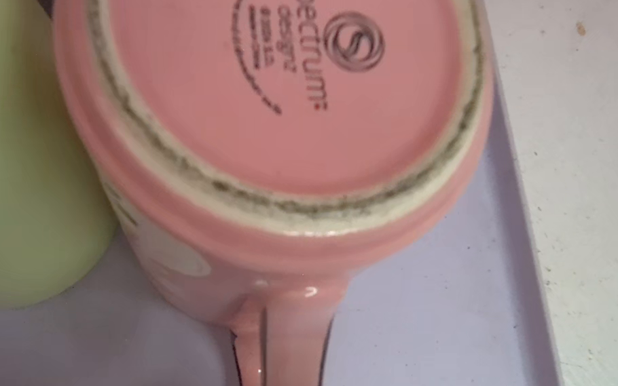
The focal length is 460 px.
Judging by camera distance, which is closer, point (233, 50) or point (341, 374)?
point (233, 50)

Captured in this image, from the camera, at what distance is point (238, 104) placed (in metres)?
0.08

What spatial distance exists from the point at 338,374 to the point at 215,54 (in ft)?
0.45

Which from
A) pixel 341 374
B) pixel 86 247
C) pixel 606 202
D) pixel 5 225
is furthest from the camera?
pixel 606 202

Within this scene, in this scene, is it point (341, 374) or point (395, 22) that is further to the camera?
point (341, 374)

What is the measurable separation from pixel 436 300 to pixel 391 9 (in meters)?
0.14

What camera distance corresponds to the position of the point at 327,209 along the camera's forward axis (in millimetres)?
77

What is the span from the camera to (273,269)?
77mm

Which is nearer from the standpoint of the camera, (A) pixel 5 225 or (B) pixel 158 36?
(B) pixel 158 36

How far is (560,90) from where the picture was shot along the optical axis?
26.3 centimetres

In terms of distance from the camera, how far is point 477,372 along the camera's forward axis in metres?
0.20

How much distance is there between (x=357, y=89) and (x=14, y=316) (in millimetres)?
149

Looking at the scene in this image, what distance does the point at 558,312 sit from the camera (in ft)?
0.72

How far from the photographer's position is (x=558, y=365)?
0.20 meters

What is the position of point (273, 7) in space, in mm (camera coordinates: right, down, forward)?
(-7, -32, 90)

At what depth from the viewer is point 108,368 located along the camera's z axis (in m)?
0.16

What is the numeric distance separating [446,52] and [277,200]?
0.04m

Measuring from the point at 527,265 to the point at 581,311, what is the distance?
0.129ft

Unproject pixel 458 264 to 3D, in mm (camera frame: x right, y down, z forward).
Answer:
(68, 32, 211)

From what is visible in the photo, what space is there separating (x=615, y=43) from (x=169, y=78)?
0.29 m

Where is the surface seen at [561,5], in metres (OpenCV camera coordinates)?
(0.144, -0.098, 0.283)

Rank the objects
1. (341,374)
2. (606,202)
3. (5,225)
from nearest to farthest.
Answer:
(5,225)
(341,374)
(606,202)

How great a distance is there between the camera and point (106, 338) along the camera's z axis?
6.45 inches
